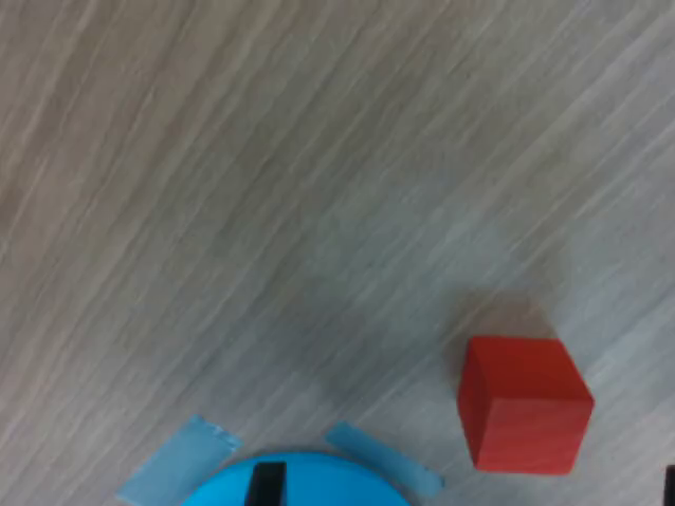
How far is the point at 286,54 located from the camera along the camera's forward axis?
0.140 metres

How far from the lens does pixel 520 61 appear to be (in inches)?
5.60

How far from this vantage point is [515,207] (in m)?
0.159

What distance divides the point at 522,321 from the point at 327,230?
0.060 meters

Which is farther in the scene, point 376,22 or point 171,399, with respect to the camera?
point 171,399

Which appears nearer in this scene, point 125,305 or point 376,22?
point 376,22

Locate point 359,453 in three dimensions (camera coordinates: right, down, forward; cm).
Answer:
(0.7, 6.2, 19.9)

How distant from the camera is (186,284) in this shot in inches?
6.60

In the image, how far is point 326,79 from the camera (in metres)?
0.143

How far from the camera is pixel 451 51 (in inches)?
5.54

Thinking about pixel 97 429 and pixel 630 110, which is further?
pixel 97 429

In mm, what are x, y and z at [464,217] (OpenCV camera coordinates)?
(32, -9, 160)

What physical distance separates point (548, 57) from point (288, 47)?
56 millimetres

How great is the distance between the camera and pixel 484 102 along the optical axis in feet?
0.480

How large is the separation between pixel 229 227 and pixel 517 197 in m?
0.071

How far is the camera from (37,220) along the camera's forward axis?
15.8 cm

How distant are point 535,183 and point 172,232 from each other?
8.9cm

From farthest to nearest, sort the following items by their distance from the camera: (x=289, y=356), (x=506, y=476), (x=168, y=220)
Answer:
(x=506, y=476) > (x=289, y=356) > (x=168, y=220)

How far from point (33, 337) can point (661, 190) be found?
0.165 m

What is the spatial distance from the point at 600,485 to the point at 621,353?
0.053 meters

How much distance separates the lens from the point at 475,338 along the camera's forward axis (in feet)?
0.582

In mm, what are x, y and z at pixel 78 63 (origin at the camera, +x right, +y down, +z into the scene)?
(-55, -41, 140)

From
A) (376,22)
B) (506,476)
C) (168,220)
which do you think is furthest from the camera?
(506,476)
